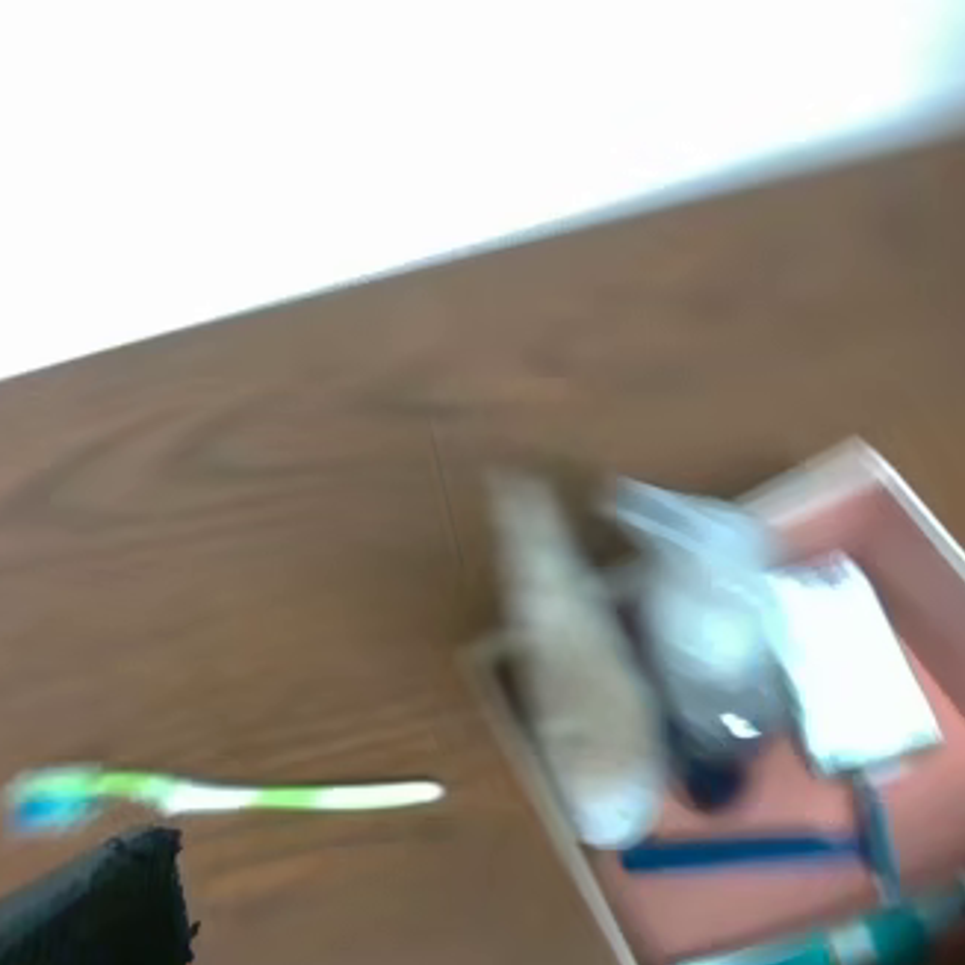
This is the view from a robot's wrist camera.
the toothbrush located at (57,798) depth: 0.428 meters.
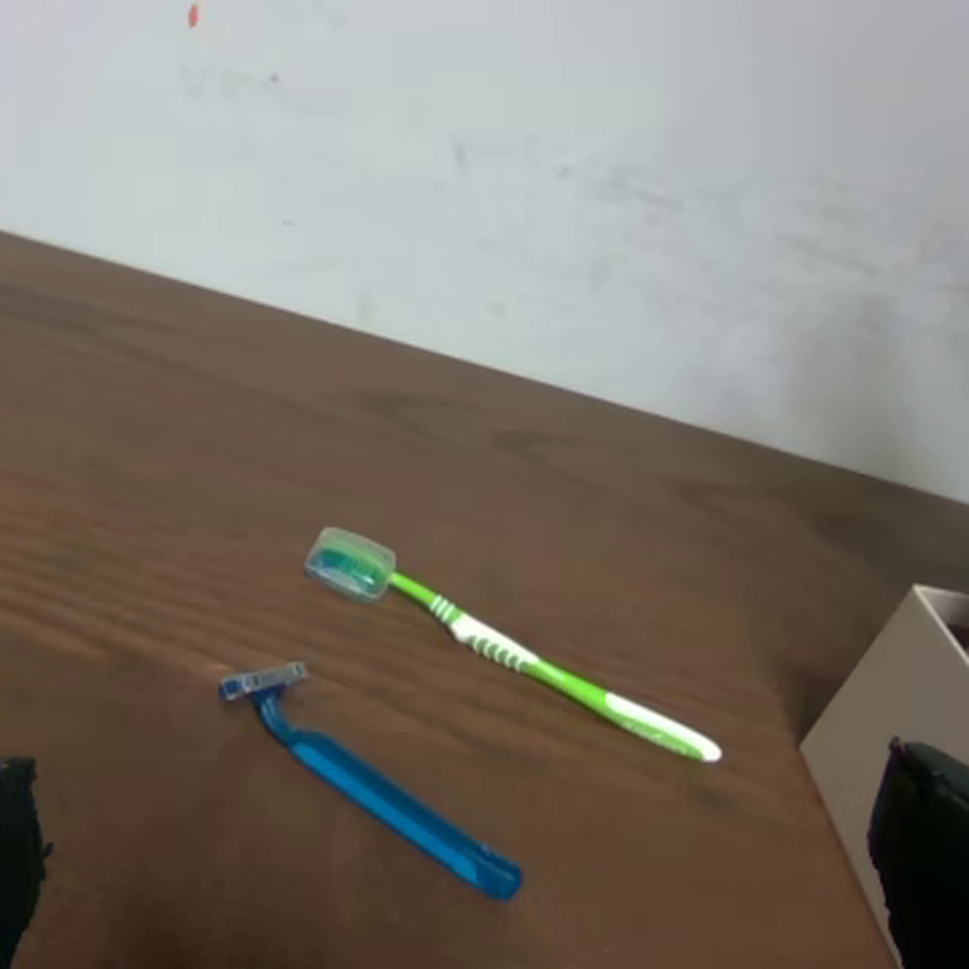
the green toothbrush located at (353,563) depth: 0.374 meters.
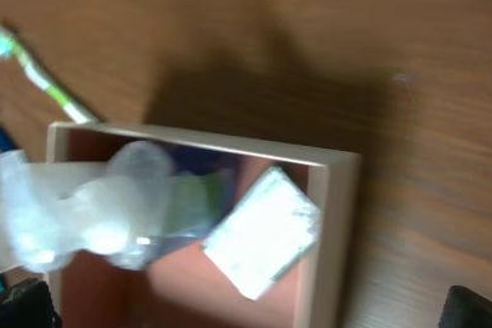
the toothbrush located at (3,44) depth: 0.409 meters.
